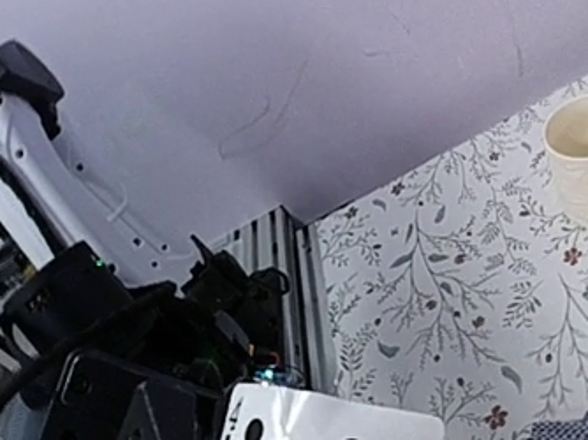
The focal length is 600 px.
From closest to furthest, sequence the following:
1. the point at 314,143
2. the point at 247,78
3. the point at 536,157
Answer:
the point at 536,157 < the point at 247,78 < the point at 314,143

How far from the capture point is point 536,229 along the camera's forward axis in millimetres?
550

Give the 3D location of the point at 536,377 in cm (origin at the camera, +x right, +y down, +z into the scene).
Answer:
(19.7, 12.2, 44.7)

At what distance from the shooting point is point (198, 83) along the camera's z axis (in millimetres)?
710

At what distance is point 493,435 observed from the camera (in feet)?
1.420

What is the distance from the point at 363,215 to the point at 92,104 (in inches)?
14.22

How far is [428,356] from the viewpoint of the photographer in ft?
1.714

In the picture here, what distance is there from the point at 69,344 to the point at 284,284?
444 mm

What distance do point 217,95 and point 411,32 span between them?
0.248 meters

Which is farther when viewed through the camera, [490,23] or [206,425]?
[490,23]

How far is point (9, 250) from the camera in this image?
129.2 cm

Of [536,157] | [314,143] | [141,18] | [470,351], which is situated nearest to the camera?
[470,351]

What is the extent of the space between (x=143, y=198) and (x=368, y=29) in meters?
0.377

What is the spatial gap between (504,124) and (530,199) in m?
0.136

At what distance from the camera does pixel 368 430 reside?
118mm

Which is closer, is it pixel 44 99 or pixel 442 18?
pixel 44 99

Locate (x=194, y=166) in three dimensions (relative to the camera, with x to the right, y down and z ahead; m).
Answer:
(-0.130, -0.071, 0.782)

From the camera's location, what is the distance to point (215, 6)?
65.2 cm

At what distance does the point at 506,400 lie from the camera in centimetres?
44.8

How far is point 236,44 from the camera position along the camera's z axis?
685 mm

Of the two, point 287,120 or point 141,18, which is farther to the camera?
point 287,120

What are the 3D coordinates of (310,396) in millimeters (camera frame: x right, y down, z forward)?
(4, 38, 126)

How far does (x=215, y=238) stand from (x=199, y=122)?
190 mm
